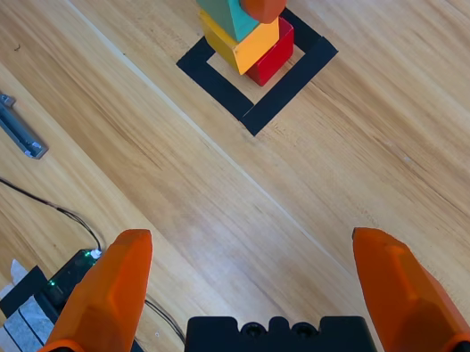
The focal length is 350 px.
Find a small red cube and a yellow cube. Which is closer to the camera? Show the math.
Small red cube: pixel (277, 55), depth ≈ 28.4 cm
Yellow cube: pixel (242, 53), depth ≈ 24.4 cm
Depths: 24.4 < 28.4
Closer: yellow cube
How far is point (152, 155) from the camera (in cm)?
31.9
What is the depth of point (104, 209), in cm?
32.3
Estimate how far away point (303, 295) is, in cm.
29.3
